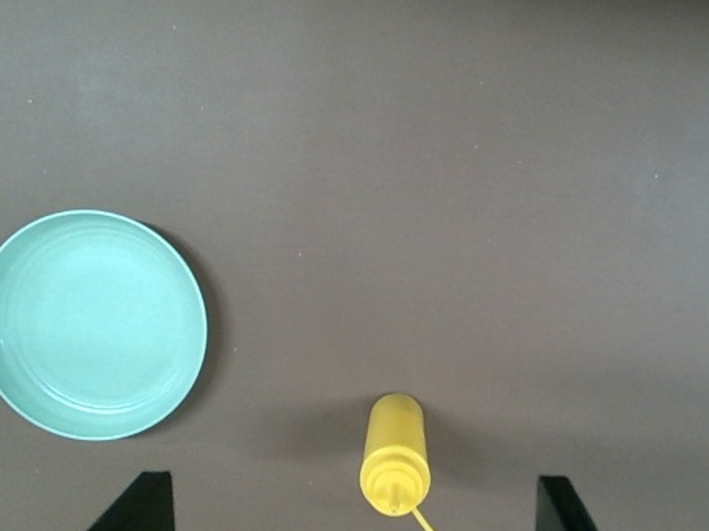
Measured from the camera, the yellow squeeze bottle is 411 mm away.
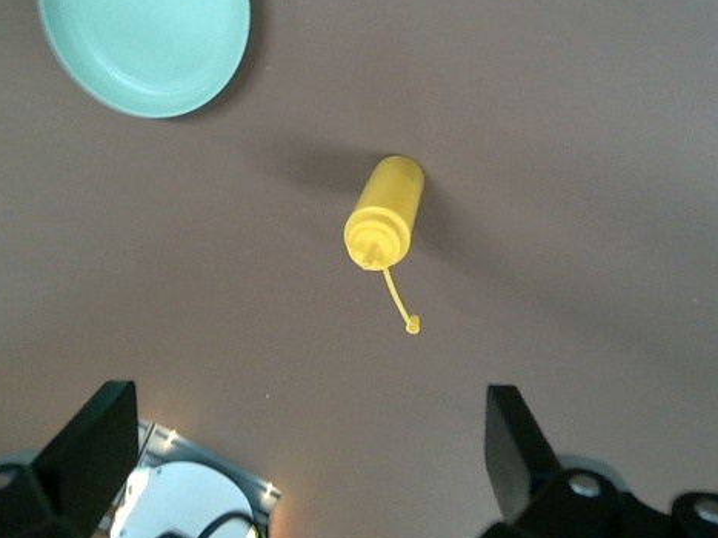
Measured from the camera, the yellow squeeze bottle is 415 mm away.
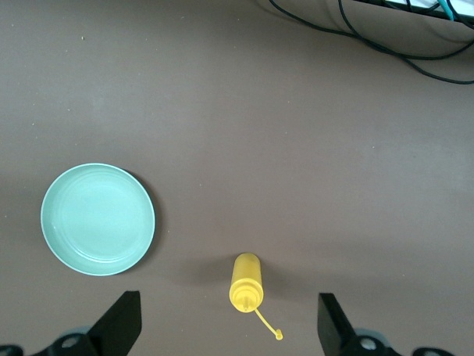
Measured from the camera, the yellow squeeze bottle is 411 mm away.
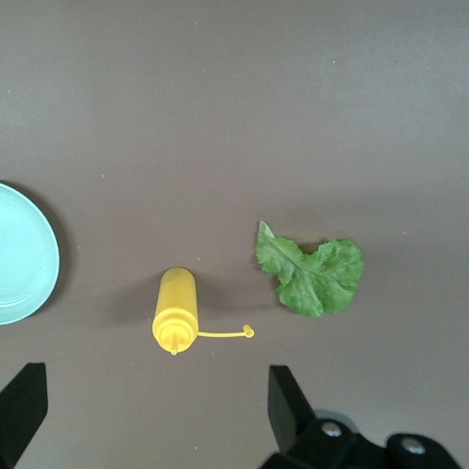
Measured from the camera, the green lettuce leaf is 516 mm away.
